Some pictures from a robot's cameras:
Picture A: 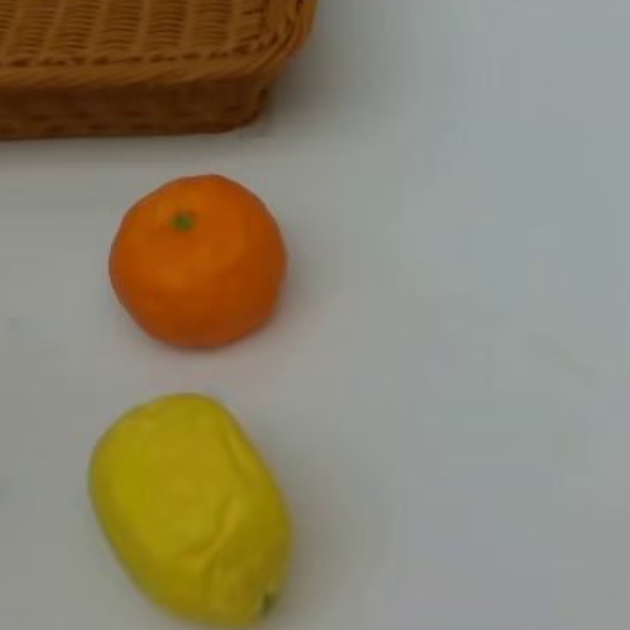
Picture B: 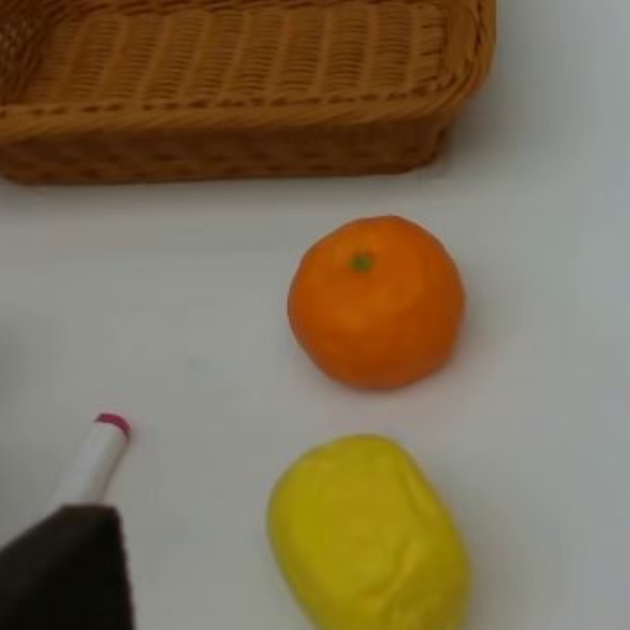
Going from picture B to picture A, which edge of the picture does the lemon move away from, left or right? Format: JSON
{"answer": "right"}
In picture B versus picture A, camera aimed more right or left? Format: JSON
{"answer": "left"}
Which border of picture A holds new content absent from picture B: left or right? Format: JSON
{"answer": "right"}
